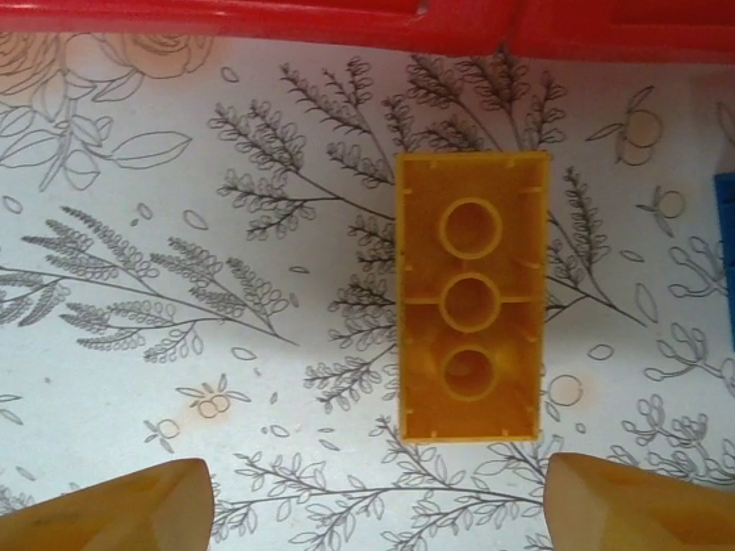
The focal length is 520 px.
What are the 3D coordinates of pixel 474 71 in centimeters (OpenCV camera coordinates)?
(2.6, -5.0, 12.6)

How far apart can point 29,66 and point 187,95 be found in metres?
0.040

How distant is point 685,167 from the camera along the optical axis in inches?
5.02

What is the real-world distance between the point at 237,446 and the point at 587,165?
118 mm

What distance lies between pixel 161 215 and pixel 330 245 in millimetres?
44

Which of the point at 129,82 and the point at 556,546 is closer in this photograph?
the point at 556,546

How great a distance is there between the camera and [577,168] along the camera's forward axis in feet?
0.421

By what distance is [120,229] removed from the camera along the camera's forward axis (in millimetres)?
133

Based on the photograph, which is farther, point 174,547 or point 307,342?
point 307,342

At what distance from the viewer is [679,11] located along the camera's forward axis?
89 mm

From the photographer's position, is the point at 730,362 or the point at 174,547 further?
the point at 730,362

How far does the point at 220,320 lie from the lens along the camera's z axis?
5.35 inches

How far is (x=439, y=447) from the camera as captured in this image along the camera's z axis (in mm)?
140

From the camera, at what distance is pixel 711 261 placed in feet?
0.429

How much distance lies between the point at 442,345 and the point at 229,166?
6.9cm

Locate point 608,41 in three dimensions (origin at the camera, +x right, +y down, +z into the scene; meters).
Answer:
(0.044, -0.042, 0.093)

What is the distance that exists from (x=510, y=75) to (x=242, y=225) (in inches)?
3.01

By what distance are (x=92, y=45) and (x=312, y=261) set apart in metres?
0.075

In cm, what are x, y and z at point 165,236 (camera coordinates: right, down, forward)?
(-5.2, -1.0, 13.3)

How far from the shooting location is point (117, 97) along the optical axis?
129 mm

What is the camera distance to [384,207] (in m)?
0.131
